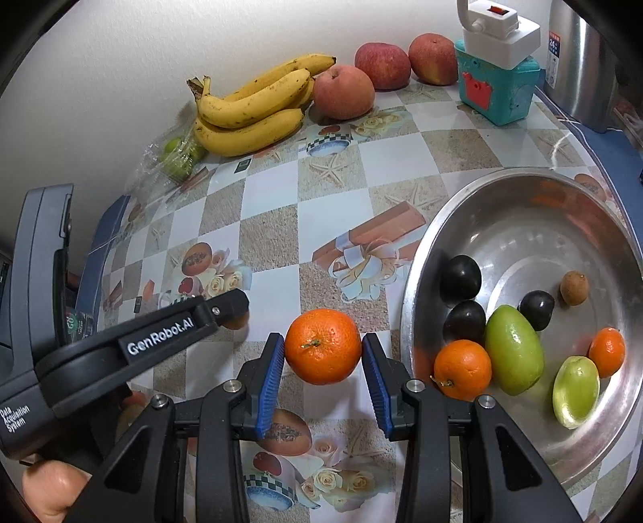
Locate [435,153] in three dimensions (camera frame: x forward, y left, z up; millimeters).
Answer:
(191, -107, 115)

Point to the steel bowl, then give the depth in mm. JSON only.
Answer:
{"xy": [522, 193], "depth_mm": 133}

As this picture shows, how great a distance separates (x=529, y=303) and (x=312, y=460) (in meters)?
0.19

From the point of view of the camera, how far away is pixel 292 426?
0.16m

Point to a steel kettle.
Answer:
(583,60)

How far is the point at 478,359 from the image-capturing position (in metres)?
0.11

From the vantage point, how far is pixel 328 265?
7.60 inches

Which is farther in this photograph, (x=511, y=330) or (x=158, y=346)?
(x=511, y=330)

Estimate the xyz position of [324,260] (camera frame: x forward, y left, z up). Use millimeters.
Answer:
(196, -4, 13)

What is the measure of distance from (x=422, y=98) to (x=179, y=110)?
41.2 cm

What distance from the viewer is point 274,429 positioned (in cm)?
16.4

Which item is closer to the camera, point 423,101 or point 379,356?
point 379,356

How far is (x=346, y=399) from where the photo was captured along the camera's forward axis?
0.16 m

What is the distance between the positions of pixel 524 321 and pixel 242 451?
22.8 centimetres

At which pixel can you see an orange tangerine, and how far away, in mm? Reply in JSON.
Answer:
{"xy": [322, 345], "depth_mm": 112}

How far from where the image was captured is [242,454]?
16.3cm

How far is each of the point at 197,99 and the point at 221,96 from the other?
0.07m

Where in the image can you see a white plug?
[502, 43]

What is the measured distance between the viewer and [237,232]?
241 mm

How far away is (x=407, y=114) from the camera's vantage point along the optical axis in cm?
22.0

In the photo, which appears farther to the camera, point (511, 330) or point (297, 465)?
point (297, 465)
